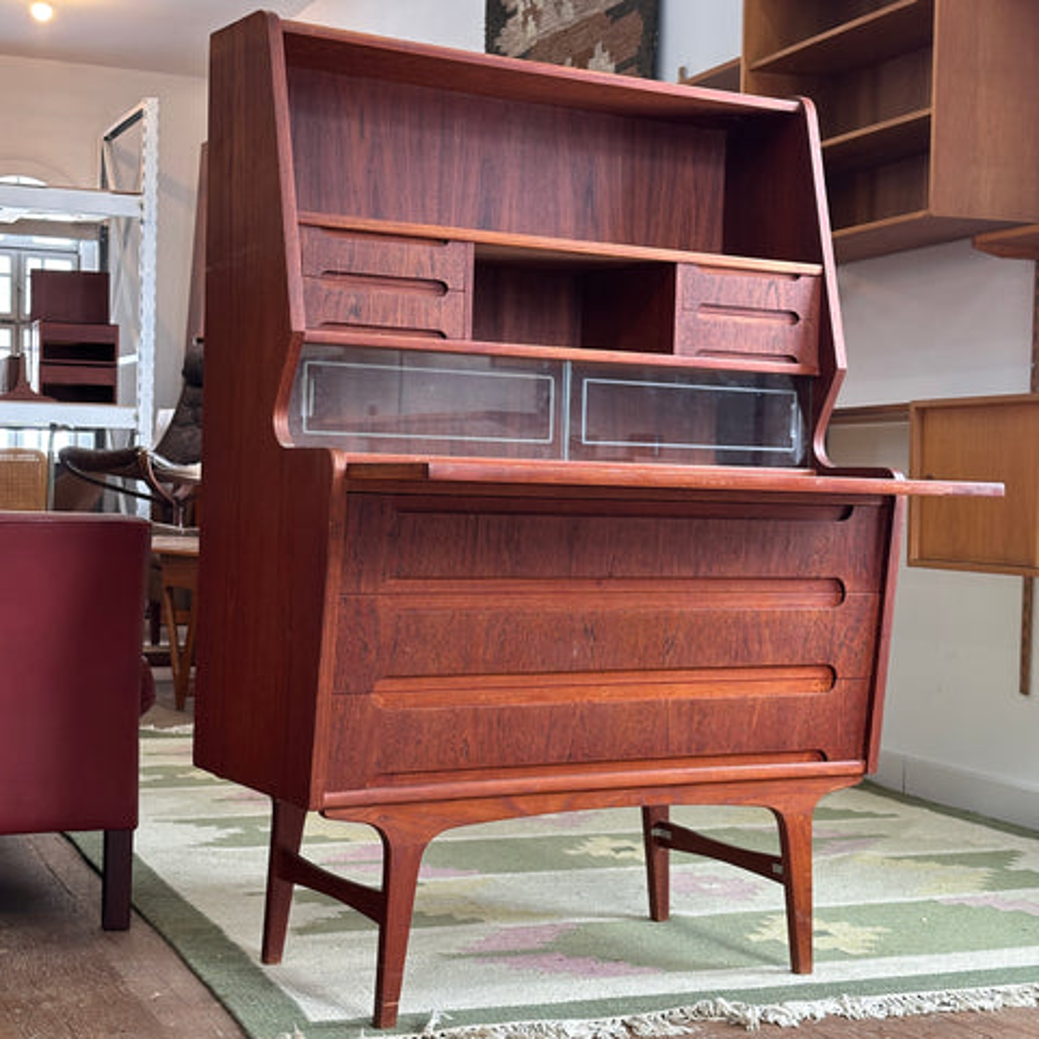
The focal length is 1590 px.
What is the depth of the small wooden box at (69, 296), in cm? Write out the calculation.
Opposite edges: (30, 296), (109, 296)
Physical size ≈ 35.6 cm
Size in the image = 109 − 30 = 79 px
Depth = focal length × physical size ÷ size in the image = 1590 × 35.6 ÷ 79 = 716.5 cm
